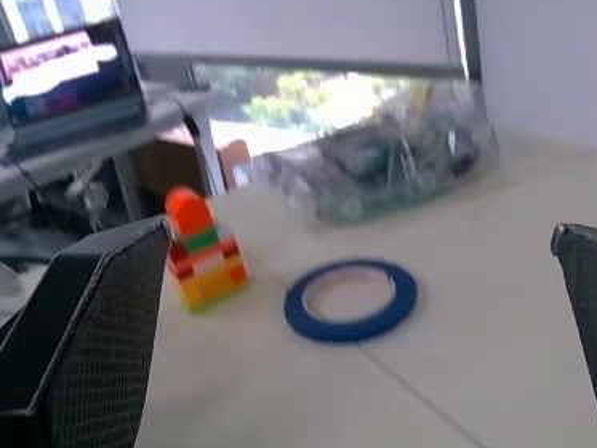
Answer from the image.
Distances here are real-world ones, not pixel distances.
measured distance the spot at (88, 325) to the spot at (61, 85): 135.6 cm.
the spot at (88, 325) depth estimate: 6.9 cm.
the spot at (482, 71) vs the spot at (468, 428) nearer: The spot at (468, 428).
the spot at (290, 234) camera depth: 67.2 cm.
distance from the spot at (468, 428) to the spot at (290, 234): 32.7 cm.
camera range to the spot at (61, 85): 130.2 cm.
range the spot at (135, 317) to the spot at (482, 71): 86.2 cm.
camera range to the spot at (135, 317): 8.4 cm.
